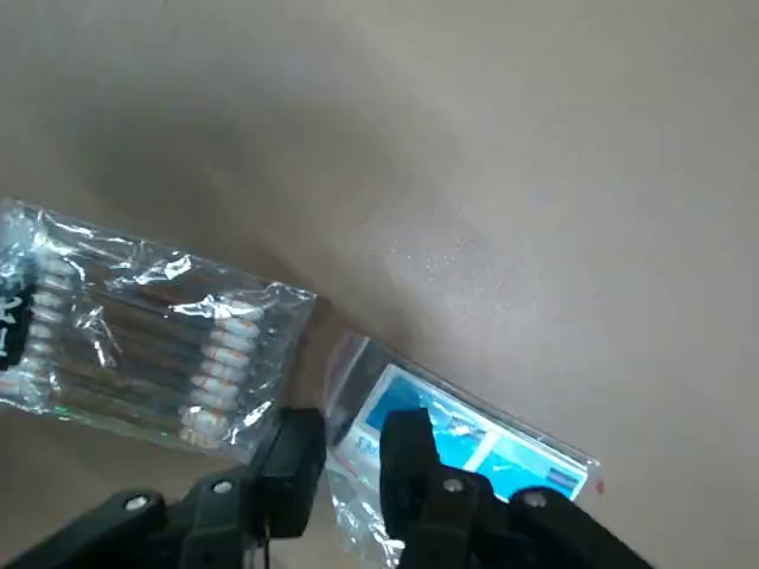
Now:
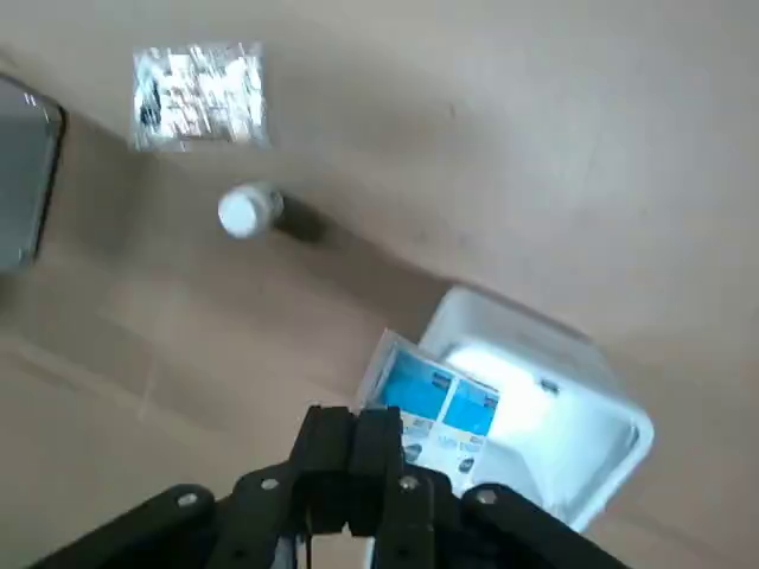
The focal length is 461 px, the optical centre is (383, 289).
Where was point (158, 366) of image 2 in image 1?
out of view
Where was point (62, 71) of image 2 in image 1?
out of view
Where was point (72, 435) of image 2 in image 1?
out of view
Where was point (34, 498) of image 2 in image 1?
out of view
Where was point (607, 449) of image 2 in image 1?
out of view
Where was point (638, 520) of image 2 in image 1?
out of view
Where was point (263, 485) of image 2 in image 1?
on the gripper
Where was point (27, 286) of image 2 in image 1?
out of view
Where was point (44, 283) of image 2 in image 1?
out of view
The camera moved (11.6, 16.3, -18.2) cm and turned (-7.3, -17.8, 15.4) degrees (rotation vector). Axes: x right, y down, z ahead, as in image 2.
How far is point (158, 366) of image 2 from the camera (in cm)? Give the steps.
Same point in image 1: out of view, so can't triangulate
Depth by eye ≈ 46.2 cm
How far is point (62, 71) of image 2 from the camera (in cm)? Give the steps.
Same point in image 1: out of view, so can't triangulate
Depth by eye ≈ 37.5 cm
